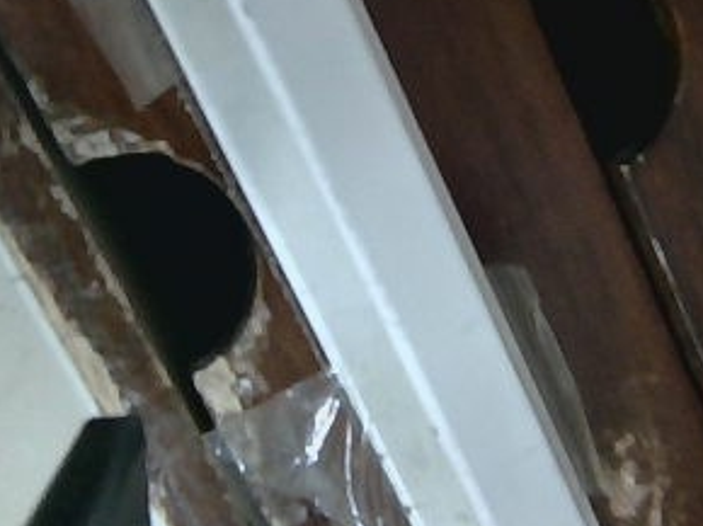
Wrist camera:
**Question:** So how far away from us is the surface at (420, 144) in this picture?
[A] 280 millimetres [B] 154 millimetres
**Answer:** B

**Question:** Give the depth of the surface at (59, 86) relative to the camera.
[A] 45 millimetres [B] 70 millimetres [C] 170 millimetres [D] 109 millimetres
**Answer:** C

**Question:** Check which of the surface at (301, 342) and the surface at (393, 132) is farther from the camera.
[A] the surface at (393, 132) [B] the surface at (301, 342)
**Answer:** B

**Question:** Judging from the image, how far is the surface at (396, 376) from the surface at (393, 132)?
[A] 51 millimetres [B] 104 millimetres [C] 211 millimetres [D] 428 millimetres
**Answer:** A

